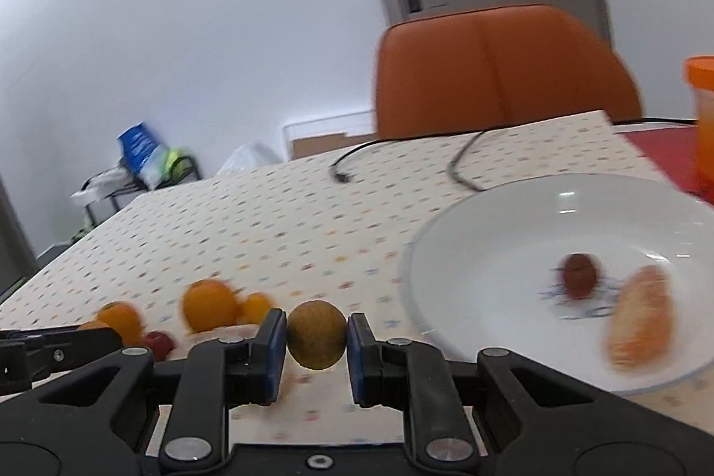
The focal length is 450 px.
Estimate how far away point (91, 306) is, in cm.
37.9
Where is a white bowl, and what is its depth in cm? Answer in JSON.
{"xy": [487, 226], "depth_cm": 29.1}
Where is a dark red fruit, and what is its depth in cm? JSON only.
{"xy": [580, 275], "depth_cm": 22.0}
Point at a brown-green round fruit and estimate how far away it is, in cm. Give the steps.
Pixel: (317, 335)
Edge pixels: (317, 300), (317, 370)
Size in the image = 370 − 300 = 70 px
Actual size ≈ 2.1 cm
Depth = focal length × actual size / size in the image = 450 × 2.1 / 70 = 13.5 cm
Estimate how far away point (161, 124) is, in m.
2.060
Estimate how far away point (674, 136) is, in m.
0.401
